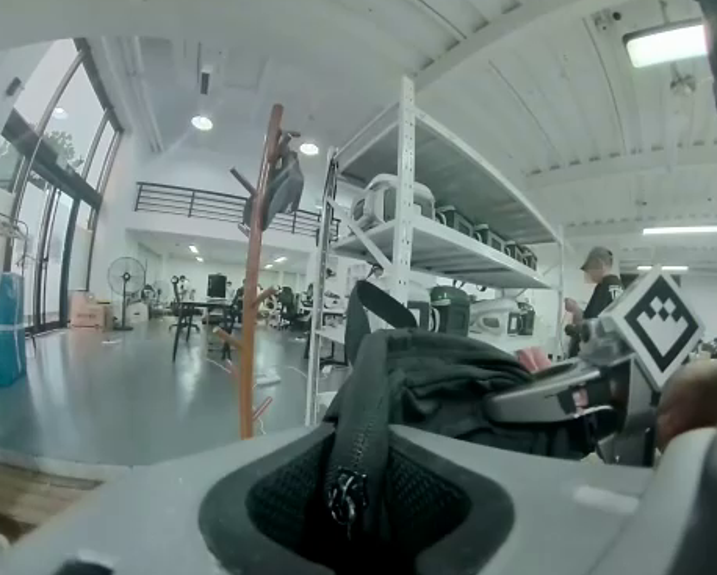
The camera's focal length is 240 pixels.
* **camera-to-coat rack at (251,290) distance:** 55.8 centimetres
* **range to the point at (429,206):** 95.9 centimetres
* **distance camera to the grey garment at (284,184):** 57.4 centimetres
* **the point at (176,365) minus the point at (299,448) depth:** 214.5 centimetres
* **the point at (346,472) distance from viewpoint:** 7.5 centimetres
* **depth reading for the point at (461,112):** 182.8 centimetres
* **camera proximity the point at (255,190) vs the point at (409,234):** the point at (255,190)
* **estimated 3D distance, the grey garment at (284,184) to the point at (255,190):** 7.8 centimetres
